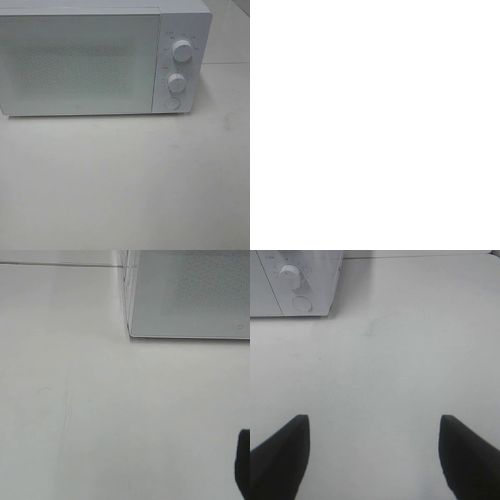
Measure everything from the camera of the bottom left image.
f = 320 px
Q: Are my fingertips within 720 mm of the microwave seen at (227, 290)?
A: Yes
